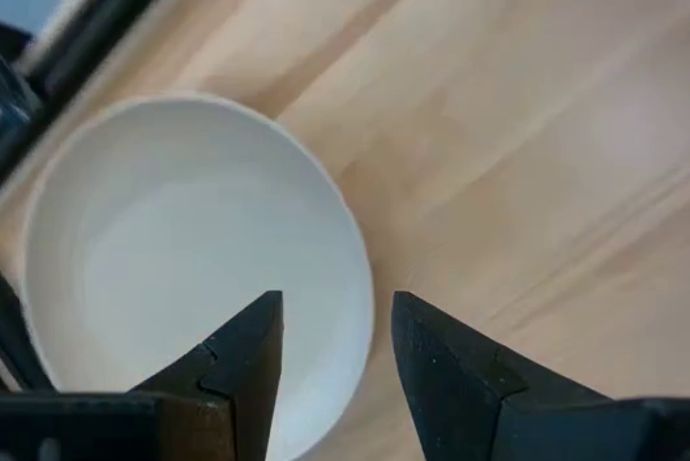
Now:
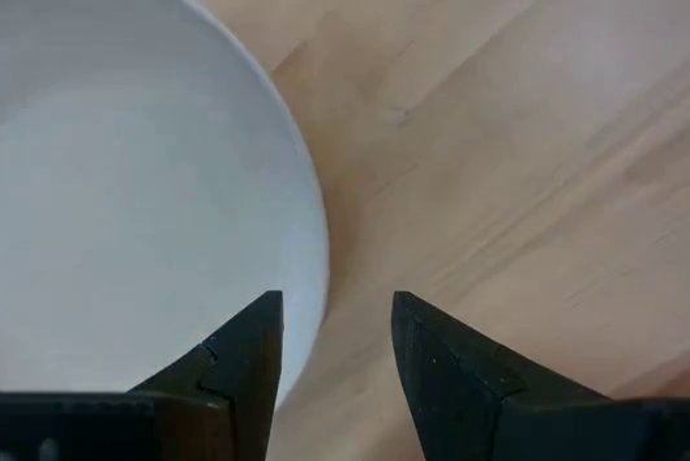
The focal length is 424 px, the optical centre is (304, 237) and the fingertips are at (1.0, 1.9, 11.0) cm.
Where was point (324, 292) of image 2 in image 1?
[369, 343]
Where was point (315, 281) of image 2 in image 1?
[361, 334]
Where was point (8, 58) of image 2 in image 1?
[145, 164]
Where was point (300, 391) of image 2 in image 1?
[341, 427]
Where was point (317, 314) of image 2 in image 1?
[362, 359]
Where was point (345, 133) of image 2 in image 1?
[390, 221]
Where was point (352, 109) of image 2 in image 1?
[396, 204]
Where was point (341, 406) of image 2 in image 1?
[376, 441]
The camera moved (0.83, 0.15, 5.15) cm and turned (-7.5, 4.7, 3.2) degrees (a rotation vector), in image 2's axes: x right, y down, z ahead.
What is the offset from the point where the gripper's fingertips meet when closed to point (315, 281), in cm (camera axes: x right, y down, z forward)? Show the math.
Same point in image 1: (361, 334)
Lens distortion: small
Without the rotation = (361, 334) rotated by (7.5, -4.7, -3.2) degrees = (329, 274)
Disparity in x = 329 - 315 = 14 px
Pixels from centre = 329 - 304 = 25 px
Depth = (focal length * move right - pixels from centre * move ahead) / disparity = (424 * 0.83 - 25 * 5.15) / 14 = (351.92 - 128.75) / 14 = 223.17 / 14 = 15.9 cm
Right of the camera = (x - centre x) * depth / focal length = (315 - 304) * 15.9 / 424 = 0.4 cm
Down from the camera = (y - centre y) * depth / focal length = (281 - 237) * 15.9 / 424 = 1.7 cm
From the fingertips = (right, down, depth) - fingertips = (0.4, 1.7, 15.9) - (1.0, 1.9, 11.0) = (-0.6, -0.2, 4.9) cm
Between the fingers? no
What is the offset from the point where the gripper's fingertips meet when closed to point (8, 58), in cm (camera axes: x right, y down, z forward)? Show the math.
Same point in image 1: (145, 164)
Lens distortion: small
Without the rotation = (145, 164) rotated by (7.5, -4.7, -3.2) degrees = (92, 112)
Disparity in x = 92 - 8 = 84 px
Pixels from centre = 92 - 304 = -212 px
Depth = (focal length * move right - pixels from centre * move ahead) / disparity = (424 * 0.83 - (-212) * 5.15) / 84 = (351.92 - (-1091.8)) / 84 = 1443.72 / 84 = 17.2 cm
Right of the camera: about -12.2 cm
Down from the camera: about -7.3 cm
From the fingertips = (right, down, depth) - fingertips = (-12.2, -7.3, 17.2) - (1.0, 1.9, 11.0) = (-13.2, -9.2, 6.2) cm
Between the fingers? no
